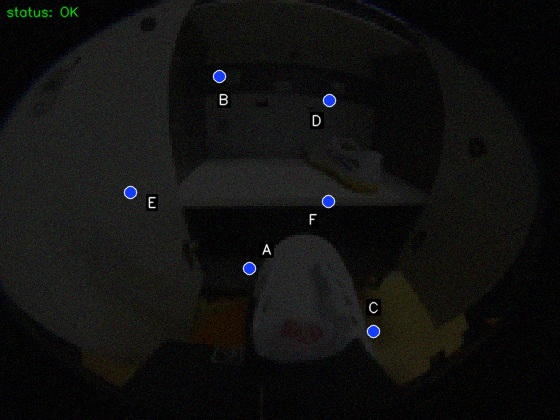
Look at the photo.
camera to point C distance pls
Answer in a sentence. In camera coordinates, point C has a depth of 32.1 cm.
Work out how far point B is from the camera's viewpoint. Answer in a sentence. Point B sits 35.0 cm from the camera.
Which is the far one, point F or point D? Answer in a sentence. Between point D and point F, the one that lies farther from the camera is point D.
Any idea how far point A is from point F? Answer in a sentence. The distance separating point A and point F is roughly 22.1 cm.
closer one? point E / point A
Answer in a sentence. Comparing how far point E and point A are from the camera, the nearer is point E.
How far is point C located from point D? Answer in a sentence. From point C to point D it is 68.6 cm.
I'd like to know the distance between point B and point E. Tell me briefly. Straight-line distance, point B to point E: 44.3 cm.
